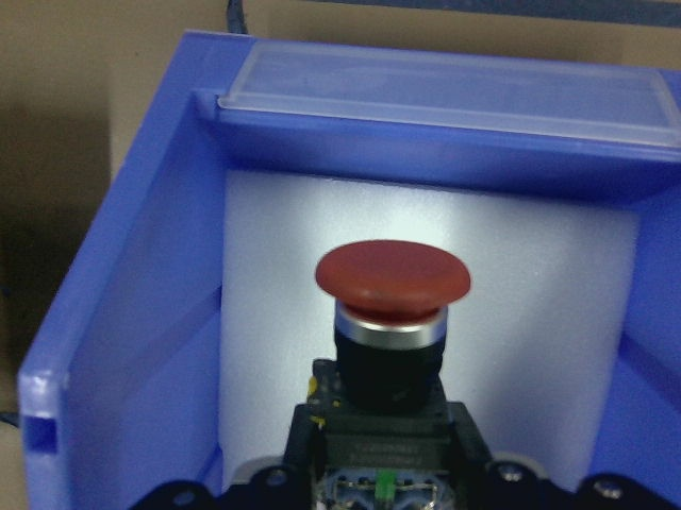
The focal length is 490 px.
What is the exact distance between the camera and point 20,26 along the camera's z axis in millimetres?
237

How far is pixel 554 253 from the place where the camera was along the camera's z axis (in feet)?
0.679

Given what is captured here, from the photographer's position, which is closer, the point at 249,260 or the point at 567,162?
the point at 567,162

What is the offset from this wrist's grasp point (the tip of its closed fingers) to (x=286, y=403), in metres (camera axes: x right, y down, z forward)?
(-0.038, 0.012, 0.073)

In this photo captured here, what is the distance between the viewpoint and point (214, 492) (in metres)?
0.235

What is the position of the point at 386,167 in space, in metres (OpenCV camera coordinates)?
(0.017, -0.035, 0.196)

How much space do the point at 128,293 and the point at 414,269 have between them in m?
0.081

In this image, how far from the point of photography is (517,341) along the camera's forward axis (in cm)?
21.6

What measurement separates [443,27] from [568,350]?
0.502 ft

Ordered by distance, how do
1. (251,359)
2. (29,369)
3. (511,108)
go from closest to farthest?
(29,369) < (511,108) < (251,359)

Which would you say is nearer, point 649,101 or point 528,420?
point 649,101

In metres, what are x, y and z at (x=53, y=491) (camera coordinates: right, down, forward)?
(-0.072, 0.059, 0.123)

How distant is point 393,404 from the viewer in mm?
135

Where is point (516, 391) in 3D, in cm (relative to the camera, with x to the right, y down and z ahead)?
(7.8, 6.1, 22.1)

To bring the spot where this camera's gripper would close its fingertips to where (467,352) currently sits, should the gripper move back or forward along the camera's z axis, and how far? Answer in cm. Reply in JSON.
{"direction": "forward", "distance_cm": 6.0}

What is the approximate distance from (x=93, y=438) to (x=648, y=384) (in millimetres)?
192

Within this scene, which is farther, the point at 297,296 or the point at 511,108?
the point at 297,296

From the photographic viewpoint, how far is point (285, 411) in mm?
234

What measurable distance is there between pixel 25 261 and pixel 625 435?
301 millimetres

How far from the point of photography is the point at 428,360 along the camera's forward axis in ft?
0.444

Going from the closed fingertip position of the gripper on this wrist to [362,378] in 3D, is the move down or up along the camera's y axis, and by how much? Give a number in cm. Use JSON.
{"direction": "up", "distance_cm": 2.4}

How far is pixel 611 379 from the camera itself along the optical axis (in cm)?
21.4

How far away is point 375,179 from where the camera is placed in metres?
0.209

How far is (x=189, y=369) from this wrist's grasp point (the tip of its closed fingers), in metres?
0.081

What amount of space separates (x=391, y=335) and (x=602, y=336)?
0.129 metres

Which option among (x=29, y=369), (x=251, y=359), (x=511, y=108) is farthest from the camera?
(x=251, y=359)

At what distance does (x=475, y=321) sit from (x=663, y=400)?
7.4 cm
